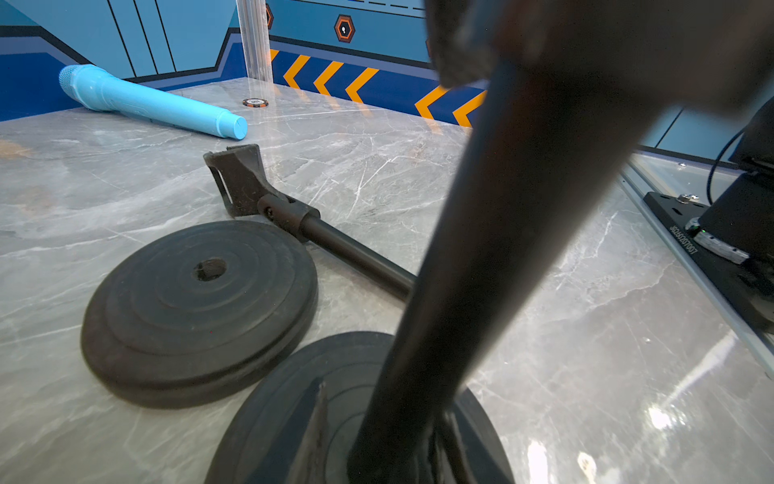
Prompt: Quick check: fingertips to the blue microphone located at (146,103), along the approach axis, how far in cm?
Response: 29.8 centimeters

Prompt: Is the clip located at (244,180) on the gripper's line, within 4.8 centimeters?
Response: no

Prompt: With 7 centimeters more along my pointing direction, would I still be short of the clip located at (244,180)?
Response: yes

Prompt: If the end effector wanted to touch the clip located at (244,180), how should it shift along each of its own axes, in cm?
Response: left by 9.8 centimeters / up by 3.3 centimeters / forward by 13.2 centimeters

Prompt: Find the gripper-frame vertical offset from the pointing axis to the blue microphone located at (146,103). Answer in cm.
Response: up by 7.5 centimeters

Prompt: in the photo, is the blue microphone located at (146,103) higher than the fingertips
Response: yes

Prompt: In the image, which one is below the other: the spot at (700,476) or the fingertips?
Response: the spot at (700,476)

